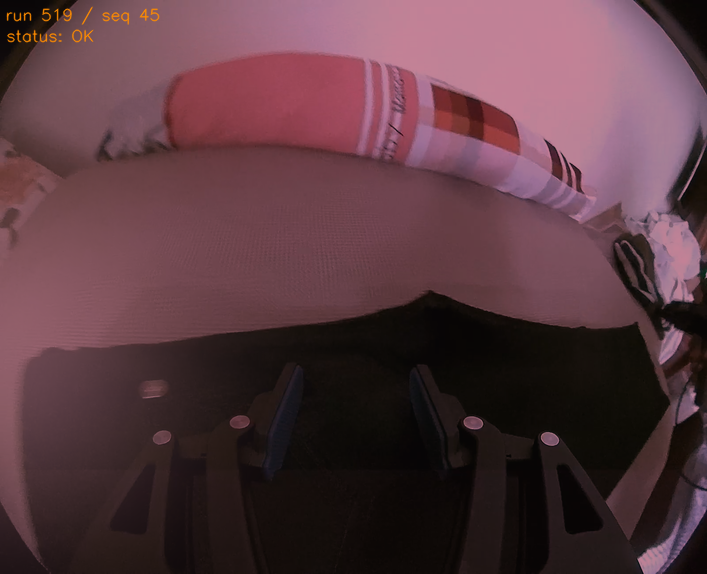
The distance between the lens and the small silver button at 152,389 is 120 mm.
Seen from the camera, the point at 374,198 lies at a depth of 312 mm.
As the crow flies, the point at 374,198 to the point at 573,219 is 604 mm.
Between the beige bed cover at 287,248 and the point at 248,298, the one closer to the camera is the point at 248,298.
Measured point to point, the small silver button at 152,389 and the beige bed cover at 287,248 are 162 mm apart.
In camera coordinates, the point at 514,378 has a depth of 188 mm.
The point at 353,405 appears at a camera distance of 145 mm.
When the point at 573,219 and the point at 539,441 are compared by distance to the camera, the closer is the point at 539,441.
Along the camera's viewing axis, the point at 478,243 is 310 mm out.
